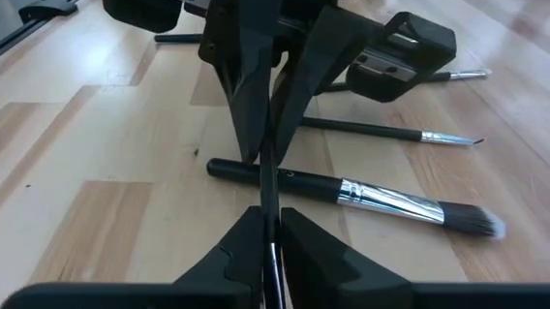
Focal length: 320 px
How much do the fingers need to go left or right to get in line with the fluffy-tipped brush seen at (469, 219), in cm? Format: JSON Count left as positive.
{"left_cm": -9}
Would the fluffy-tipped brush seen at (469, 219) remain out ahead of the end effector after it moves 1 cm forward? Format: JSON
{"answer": true}
